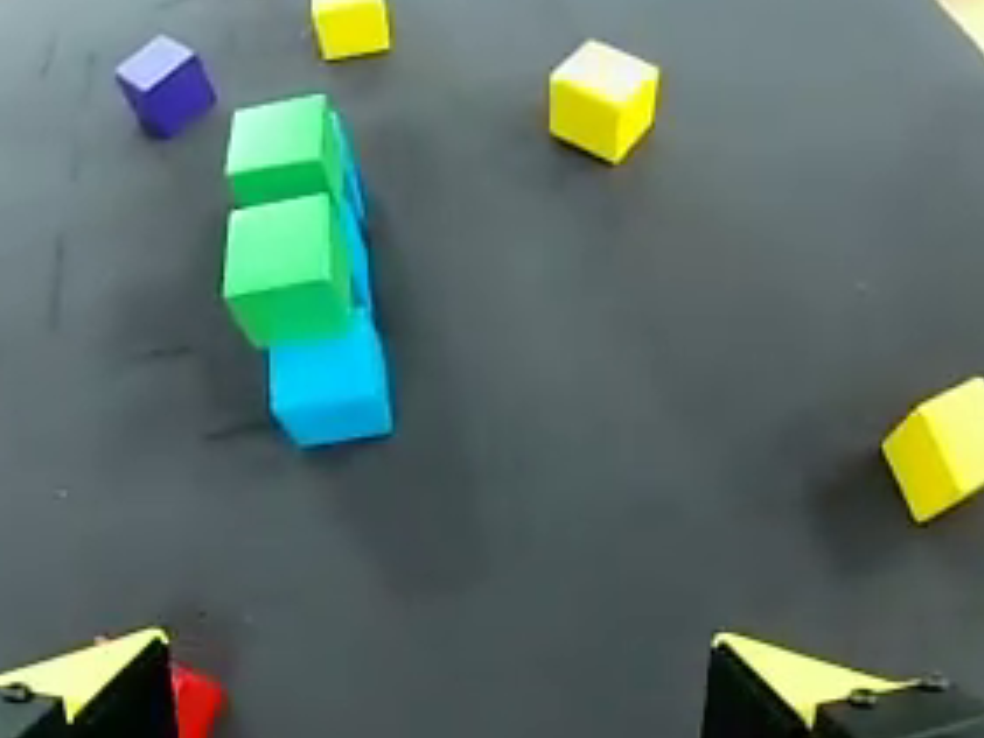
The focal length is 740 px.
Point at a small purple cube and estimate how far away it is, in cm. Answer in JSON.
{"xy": [166, 82], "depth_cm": 28.5}
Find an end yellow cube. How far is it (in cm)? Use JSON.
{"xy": [600, 89], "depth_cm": 24.5}
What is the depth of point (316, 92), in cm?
30.6
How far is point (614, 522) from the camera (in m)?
0.209
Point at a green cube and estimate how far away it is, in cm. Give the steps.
Location: (288, 288)
Endpoints: (275, 205), (297, 339)
Size in the image = √((297 − 275)² + (339 − 205)²) = 136 px
Physical size ≈ 3.8 cm
Distance from the camera = focal length × physical size ÷ size in the image = 740 × 3.8 ÷ 136 = 20.7 cm
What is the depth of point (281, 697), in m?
0.196
